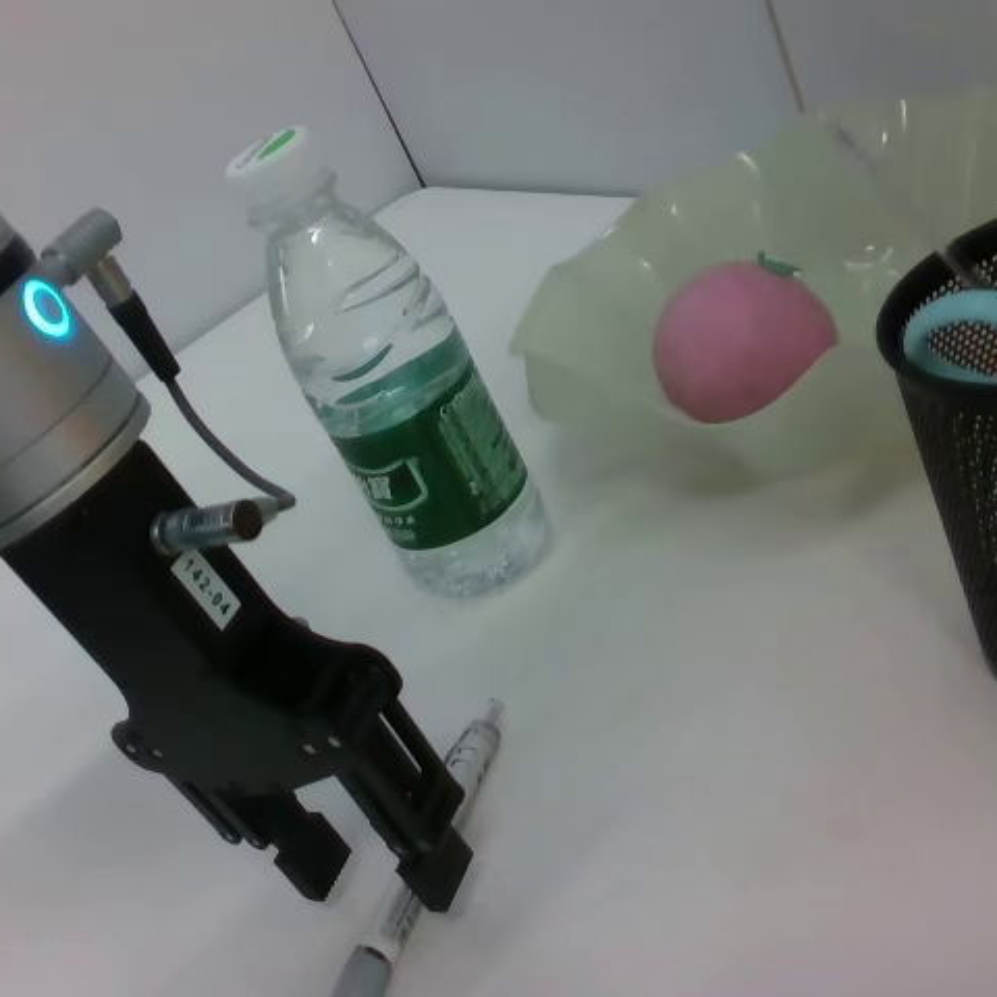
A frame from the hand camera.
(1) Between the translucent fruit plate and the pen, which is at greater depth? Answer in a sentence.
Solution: The translucent fruit plate is further.
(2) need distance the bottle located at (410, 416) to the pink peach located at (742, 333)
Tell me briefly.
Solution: Looks like 12.1 centimetres.
